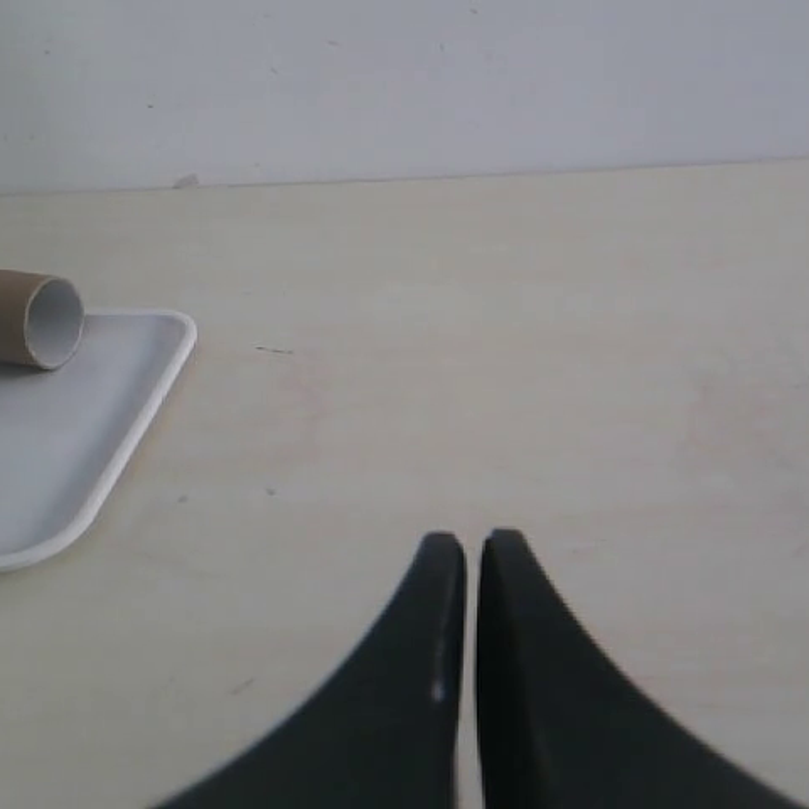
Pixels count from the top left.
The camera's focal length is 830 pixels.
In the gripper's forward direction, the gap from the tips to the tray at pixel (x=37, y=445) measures 10.8in.
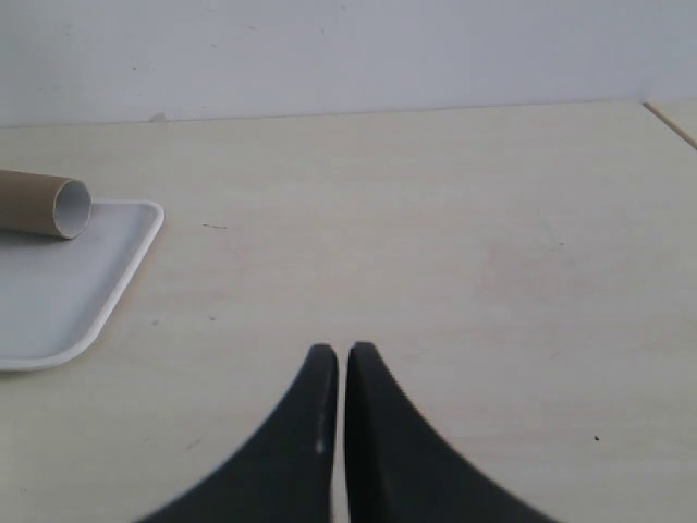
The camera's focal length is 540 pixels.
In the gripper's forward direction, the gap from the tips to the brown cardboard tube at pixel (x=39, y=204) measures 12.8in.
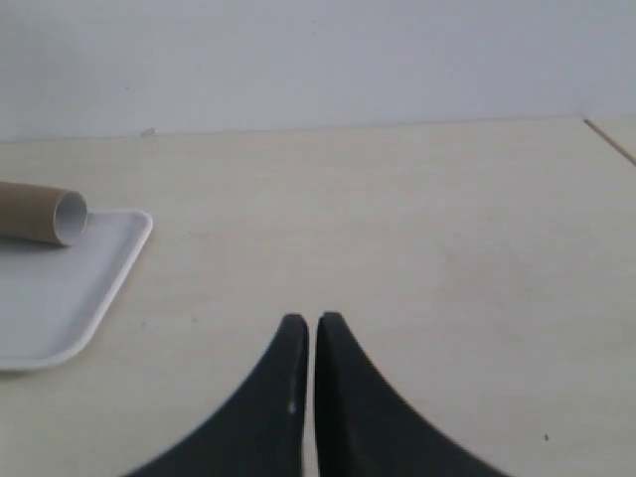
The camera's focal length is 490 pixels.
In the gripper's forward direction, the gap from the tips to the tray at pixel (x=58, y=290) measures 10.7in.
